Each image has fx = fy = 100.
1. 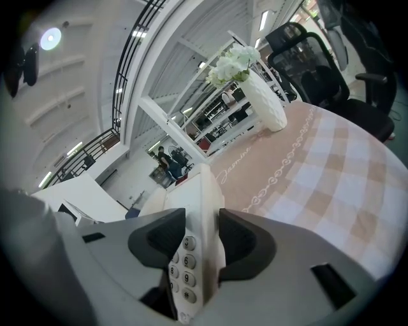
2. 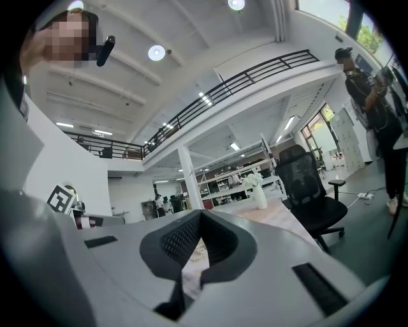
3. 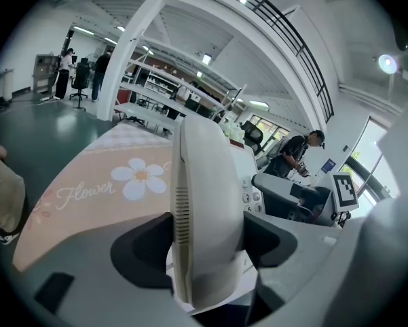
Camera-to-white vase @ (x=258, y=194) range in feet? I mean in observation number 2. 2.0 ft
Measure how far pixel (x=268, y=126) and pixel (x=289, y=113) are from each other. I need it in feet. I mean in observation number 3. 4.8 ft
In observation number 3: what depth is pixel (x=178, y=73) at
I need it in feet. 14.4 ft
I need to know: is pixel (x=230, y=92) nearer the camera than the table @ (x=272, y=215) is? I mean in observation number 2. no
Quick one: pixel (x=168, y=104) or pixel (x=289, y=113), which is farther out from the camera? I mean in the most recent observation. pixel (x=289, y=113)
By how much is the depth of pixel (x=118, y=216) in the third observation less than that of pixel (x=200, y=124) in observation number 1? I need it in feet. 21.6 ft
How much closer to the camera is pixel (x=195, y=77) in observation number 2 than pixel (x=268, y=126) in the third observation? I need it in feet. 3.9 ft
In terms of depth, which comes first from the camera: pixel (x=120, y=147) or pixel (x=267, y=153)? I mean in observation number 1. pixel (x=267, y=153)
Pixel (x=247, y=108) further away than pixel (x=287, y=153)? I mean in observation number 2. yes
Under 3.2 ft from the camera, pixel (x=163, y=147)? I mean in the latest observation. yes
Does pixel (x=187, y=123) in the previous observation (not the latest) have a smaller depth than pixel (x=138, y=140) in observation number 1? yes
